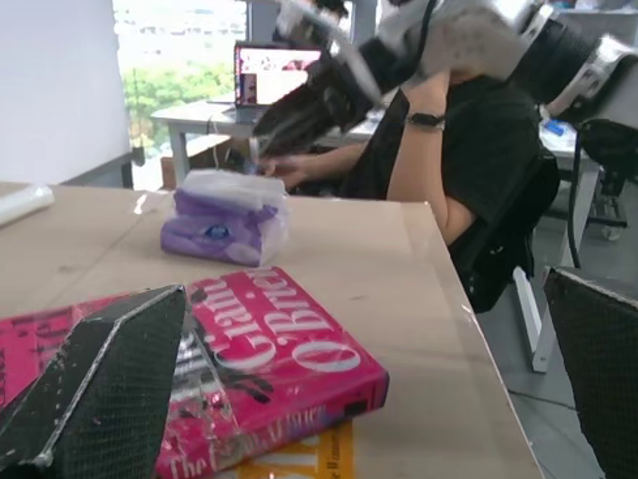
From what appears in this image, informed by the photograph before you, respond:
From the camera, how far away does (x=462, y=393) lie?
13.45 inches

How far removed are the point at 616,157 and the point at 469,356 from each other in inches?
7.09

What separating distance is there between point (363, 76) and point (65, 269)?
0.368 meters

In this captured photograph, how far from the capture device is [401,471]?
0.280 m

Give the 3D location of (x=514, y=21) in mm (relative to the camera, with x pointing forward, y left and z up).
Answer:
(357, -133, 148)

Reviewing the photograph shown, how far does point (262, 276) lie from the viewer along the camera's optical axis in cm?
37.2

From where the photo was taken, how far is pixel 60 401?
0.197 ft

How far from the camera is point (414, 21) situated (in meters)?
0.383

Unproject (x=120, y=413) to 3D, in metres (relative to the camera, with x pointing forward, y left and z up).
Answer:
(0.069, 0.027, -0.024)

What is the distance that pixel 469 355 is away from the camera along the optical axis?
1.248 feet

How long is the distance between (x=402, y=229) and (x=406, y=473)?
38.4cm

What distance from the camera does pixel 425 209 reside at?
734 millimetres

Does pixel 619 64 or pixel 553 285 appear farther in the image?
pixel 619 64

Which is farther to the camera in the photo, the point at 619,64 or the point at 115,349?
the point at 619,64

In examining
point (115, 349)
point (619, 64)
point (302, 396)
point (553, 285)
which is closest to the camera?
point (115, 349)

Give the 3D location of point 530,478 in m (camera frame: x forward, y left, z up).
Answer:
(0.273, -0.116, -0.131)

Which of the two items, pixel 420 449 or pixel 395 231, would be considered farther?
pixel 395 231

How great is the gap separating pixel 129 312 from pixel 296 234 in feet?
1.756

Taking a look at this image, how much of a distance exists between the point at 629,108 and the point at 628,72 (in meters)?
0.025

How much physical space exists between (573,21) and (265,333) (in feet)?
0.999

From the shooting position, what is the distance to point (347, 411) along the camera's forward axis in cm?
26.1

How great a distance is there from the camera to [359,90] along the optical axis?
1.295ft

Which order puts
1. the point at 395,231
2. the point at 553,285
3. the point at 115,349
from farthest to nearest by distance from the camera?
the point at 395,231, the point at 553,285, the point at 115,349
